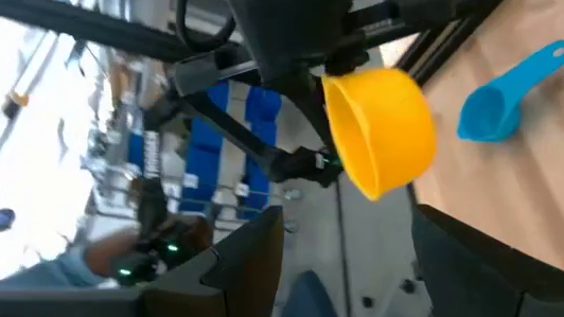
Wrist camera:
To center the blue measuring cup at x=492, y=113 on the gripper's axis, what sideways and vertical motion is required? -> Right: 19.2 cm; down: 3.1 cm.
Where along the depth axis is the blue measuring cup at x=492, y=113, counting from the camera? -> 38.8 cm.
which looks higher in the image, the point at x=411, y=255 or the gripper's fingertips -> The gripper's fingertips.
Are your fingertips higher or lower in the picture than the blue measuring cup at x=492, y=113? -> Lower.
